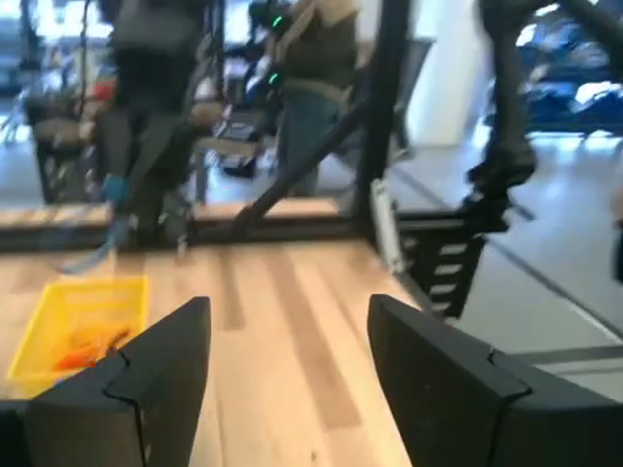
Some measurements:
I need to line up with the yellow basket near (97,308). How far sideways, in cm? 19.6 cm left
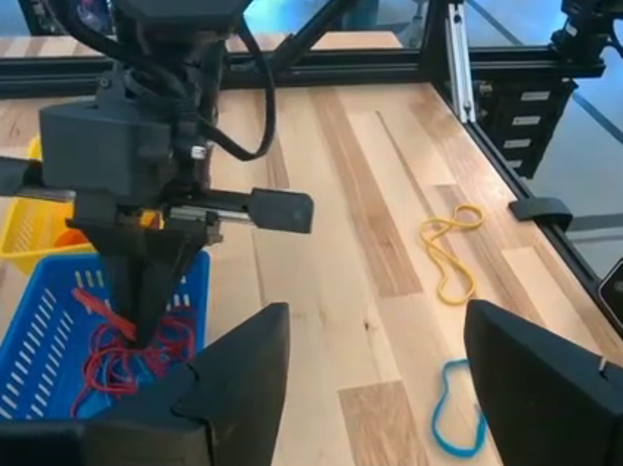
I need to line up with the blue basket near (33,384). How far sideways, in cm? 19.7 cm left
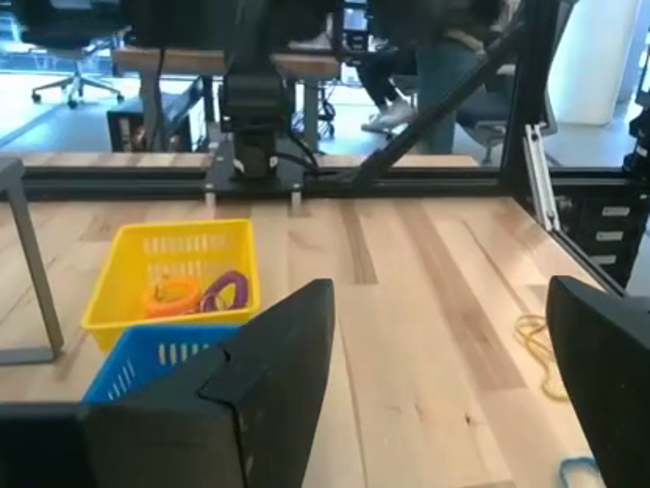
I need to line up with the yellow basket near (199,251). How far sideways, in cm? 20.0 cm left
